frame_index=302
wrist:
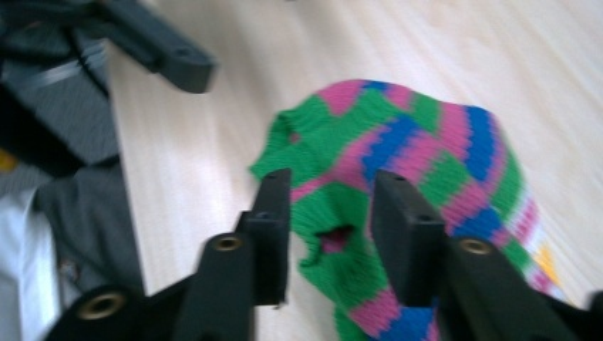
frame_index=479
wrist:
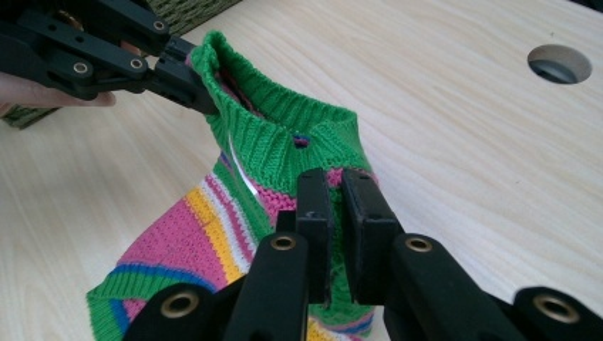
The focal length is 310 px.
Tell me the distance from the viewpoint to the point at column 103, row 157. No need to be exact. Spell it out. Eleven inches.
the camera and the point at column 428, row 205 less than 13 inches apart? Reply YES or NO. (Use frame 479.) YES.
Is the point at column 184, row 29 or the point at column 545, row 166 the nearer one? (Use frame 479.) The point at column 545, row 166.
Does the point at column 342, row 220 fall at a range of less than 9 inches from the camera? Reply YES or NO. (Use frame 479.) YES.
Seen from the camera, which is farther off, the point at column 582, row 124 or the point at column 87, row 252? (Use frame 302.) The point at column 87, row 252.
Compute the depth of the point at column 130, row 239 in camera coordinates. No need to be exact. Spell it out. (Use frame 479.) Ten inches.
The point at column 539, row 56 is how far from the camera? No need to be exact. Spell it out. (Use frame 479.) Eleven inches.
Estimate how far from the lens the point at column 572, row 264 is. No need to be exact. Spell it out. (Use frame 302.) Six inches.
